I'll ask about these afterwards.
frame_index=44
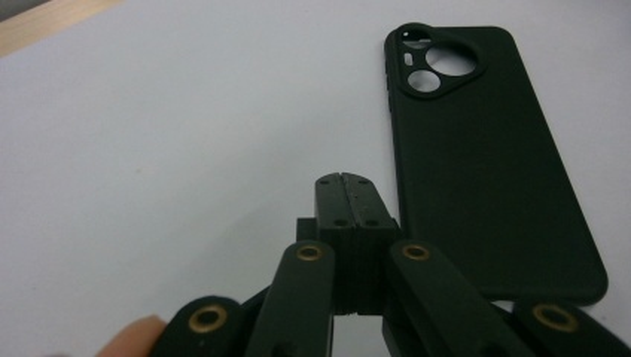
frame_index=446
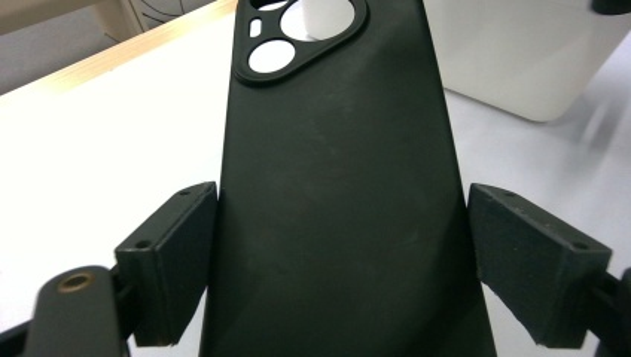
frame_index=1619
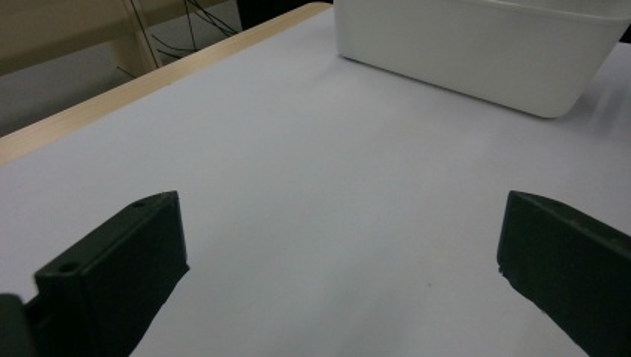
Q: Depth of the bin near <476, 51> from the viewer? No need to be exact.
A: Roughly 307 mm
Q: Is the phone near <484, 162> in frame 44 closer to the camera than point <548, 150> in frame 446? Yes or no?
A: Yes
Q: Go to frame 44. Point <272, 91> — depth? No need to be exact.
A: Roughly 197 mm
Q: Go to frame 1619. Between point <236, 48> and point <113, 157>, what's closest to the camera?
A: Point <113, 157>
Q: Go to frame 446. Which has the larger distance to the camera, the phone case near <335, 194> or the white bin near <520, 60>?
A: The white bin
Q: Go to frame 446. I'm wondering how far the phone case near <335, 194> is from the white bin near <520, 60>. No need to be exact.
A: Roughly 228 mm
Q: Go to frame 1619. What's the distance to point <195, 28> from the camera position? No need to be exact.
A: Roughly 1690 mm
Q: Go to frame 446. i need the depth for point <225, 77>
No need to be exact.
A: Roughly 324 mm
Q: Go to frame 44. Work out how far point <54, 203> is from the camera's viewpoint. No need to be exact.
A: Roughly 164 mm
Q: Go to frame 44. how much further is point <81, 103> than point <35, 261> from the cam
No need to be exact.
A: Roughly 49 mm
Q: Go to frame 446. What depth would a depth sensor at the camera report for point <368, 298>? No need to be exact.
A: Roughly 82 mm
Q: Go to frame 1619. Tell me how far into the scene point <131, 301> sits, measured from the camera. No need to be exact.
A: Roughly 66 mm
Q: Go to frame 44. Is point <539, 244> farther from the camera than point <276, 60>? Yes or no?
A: No
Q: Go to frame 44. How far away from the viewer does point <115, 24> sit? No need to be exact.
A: Roughly 236 mm
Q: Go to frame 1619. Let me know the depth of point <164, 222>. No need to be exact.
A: Roughly 77 mm
